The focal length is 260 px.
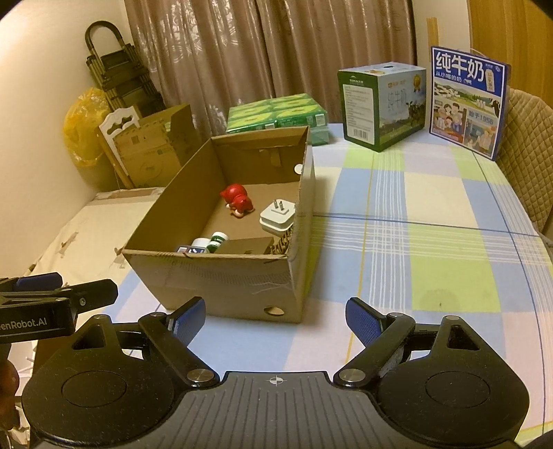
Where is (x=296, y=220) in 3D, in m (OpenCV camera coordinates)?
(0.020, -0.020, 0.272)

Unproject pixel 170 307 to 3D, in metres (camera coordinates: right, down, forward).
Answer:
(-0.160, 0.104, 0.357)

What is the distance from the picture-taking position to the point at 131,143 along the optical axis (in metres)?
1.152

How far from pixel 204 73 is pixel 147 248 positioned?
64.62 inches

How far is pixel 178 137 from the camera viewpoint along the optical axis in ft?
3.795

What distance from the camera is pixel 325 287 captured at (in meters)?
0.354

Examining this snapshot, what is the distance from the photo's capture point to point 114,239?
102.6 centimetres

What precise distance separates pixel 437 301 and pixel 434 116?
590mm

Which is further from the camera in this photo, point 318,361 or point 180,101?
point 180,101

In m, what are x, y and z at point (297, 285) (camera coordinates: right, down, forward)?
(0.022, 0.051, 0.279)

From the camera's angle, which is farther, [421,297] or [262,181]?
[262,181]

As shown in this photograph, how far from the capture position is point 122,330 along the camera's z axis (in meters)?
0.077

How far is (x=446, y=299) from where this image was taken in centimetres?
29.5

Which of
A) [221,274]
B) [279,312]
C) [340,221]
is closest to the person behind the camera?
[221,274]

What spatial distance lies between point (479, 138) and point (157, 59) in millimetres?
2045

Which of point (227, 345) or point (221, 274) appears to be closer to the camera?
point (221, 274)

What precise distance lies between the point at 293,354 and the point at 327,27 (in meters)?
1.604

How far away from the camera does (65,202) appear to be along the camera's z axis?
1.224m

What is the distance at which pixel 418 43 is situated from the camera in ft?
3.033

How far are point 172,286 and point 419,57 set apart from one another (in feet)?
4.987

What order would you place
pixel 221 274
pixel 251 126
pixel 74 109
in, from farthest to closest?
pixel 74 109
pixel 251 126
pixel 221 274

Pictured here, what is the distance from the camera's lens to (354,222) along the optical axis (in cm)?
43.7

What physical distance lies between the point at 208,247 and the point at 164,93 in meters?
1.875
